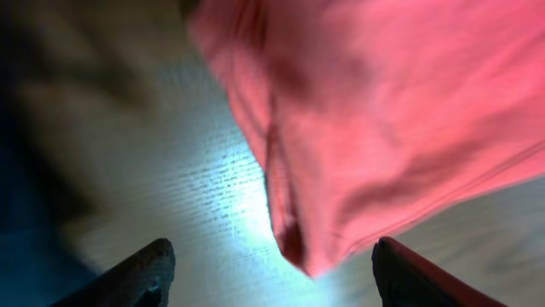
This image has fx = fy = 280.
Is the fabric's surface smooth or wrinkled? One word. Wrinkled
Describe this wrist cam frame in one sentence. A blurry close-up of crumpled coral-red fabric over a greyish-brown surface, with a dark blurred area on the left and black gripper tips at the bottom corners.
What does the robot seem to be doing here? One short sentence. It seems to be handling or reaching for a piece of cloth.
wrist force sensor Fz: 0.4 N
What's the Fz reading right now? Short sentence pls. The wrist force sensor reads 0.4 N on Fz.
dist the red fabric seen at 358,128 to the point at 298,190? Estimated: 0.047 m.
